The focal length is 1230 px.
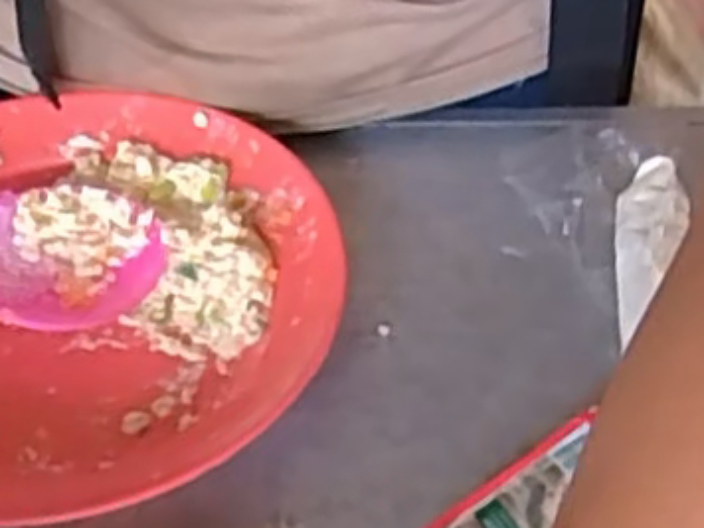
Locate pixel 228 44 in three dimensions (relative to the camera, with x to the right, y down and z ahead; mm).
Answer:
(-52, -93, 519)

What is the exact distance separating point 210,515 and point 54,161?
0.180 meters

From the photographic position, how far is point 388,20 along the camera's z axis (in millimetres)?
515

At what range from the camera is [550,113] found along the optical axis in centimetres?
56.2

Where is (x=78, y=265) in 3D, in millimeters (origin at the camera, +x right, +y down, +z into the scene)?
(-110, 1, 495)

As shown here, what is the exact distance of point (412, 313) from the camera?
1.605 feet

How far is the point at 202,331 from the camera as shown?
48.2 cm

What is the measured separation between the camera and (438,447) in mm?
447

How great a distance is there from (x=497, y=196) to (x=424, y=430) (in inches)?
4.92

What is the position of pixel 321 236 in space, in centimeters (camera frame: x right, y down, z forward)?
(-1.2, -1.1, 48.1)

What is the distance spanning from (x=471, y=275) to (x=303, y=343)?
0.088m

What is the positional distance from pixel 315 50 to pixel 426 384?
0.497 ft

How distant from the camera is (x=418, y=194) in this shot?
0.534 m

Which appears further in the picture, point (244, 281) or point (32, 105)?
point (32, 105)

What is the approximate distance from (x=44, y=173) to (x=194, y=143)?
0.218 feet

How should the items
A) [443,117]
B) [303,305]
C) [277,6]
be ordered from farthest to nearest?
[443,117] > [277,6] > [303,305]

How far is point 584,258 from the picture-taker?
0.503m

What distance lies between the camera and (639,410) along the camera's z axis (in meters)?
0.265

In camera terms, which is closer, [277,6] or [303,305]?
[303,305]

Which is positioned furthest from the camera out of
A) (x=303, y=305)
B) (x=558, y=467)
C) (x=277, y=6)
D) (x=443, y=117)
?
(x=443, y=117)

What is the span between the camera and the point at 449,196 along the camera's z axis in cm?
53.4

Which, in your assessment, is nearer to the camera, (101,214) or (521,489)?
(521,489)

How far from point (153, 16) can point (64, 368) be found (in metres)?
0.153
